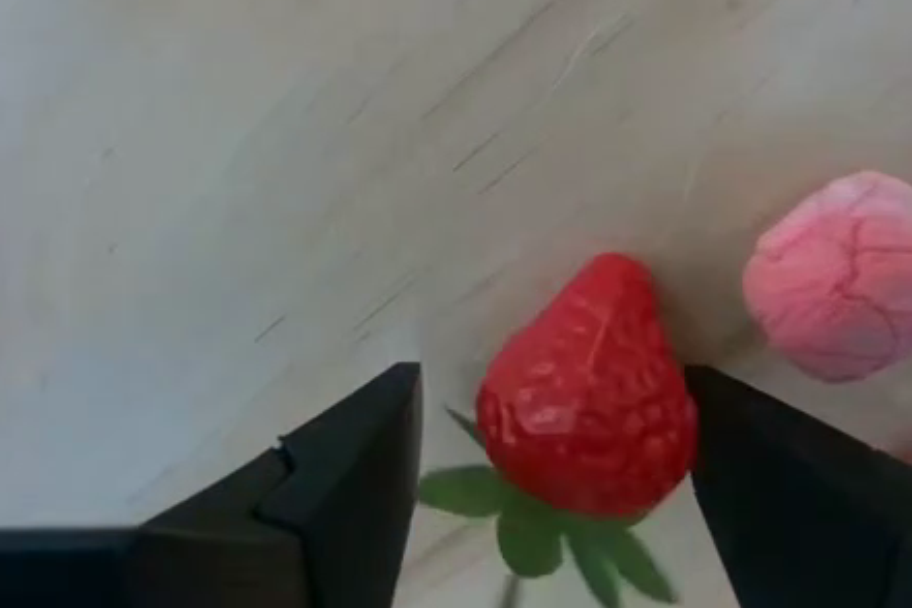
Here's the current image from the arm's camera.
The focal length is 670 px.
alignment offset from the gripper axis to the pink berry: right by 4 centimeters, then up by 2 centimeters
